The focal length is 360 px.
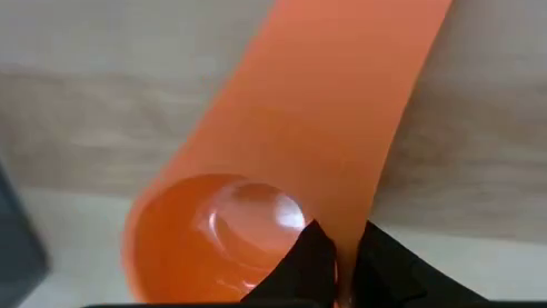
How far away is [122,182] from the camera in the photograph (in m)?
0.128

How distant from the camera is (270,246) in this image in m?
0.119

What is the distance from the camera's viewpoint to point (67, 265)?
0.511ft

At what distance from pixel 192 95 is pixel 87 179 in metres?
0.056

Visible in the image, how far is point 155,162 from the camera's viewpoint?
0.393ft

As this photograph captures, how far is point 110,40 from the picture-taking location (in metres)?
0.106

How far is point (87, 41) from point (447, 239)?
0.390 ft

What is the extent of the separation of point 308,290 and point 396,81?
54mm

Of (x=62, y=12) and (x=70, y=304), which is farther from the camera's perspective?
(x=70, y=304)

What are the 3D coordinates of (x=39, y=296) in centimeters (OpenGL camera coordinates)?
(-10.7, -6.6, -17.1)

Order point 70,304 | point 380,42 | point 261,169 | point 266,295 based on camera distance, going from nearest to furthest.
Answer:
point 266,295
point 380,42
point 261,169
point 70,304

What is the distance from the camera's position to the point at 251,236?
4.71 inches

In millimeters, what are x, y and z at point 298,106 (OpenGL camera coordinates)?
(7, 13, -96)

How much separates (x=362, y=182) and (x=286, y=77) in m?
0.035

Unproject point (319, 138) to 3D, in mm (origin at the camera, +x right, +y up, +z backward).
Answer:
(13, 4, -97)

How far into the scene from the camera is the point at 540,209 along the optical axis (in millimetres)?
89

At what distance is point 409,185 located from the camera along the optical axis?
0.097 m

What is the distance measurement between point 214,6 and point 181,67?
19 millimetres

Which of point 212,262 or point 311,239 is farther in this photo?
point 212,262

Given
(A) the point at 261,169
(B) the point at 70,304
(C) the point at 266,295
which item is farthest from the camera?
(B) the point at 70,304

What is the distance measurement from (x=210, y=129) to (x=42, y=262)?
0.110 meters

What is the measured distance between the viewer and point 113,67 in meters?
0.109

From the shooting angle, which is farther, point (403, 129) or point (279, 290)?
point (403, 129)
